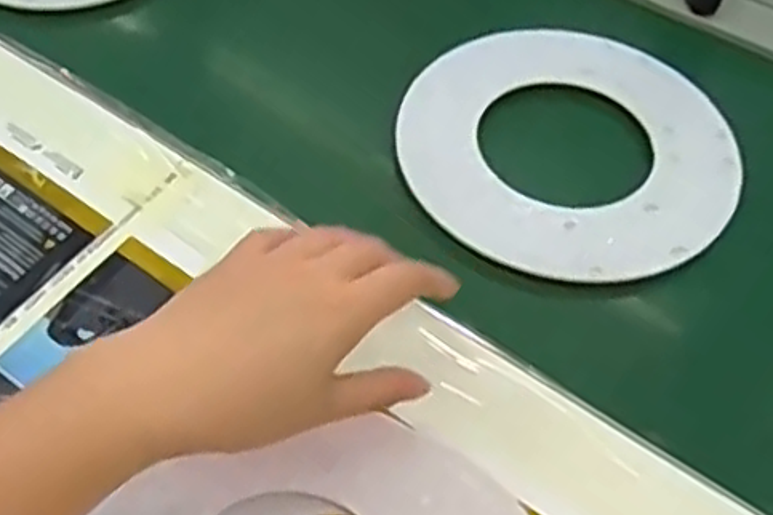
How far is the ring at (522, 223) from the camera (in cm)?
55.0
